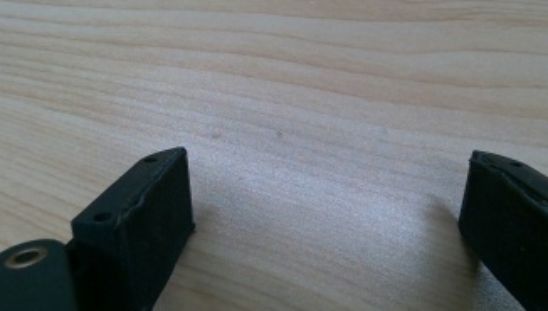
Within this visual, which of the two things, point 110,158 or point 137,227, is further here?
point 110,158

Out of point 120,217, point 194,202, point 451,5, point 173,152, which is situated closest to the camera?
point 120,217

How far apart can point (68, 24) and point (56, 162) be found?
2.39 inches

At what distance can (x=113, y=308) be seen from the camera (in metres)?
0.066

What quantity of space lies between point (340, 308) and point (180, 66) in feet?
0.313

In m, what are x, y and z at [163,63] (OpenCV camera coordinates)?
(-0.039, -0.033, 0.133)

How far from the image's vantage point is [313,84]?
12.6 centimetres

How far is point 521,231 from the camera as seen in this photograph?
68 millimetres

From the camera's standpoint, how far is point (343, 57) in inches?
5.15

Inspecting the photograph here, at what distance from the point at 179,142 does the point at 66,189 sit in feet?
0.115

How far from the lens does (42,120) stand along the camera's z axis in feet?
0.405

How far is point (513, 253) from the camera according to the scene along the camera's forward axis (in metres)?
0.071

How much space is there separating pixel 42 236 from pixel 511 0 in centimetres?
18.5

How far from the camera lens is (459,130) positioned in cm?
11.4

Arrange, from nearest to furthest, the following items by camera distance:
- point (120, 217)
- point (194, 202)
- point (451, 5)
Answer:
1. point (120, 217)
2. point (194, 202)
3. point (451, 5)

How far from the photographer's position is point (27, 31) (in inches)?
5.65

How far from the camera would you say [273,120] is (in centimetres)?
11.9

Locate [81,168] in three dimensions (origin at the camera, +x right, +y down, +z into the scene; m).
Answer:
(-0.058, 0.004, 0.114)

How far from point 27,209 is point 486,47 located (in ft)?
0.528

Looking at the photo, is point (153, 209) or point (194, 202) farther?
point (194, 202)

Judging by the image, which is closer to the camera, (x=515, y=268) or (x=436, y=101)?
(x=515, y=268)

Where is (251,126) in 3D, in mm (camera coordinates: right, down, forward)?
(-7, -9, 119)

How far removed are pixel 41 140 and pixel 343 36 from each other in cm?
10.9
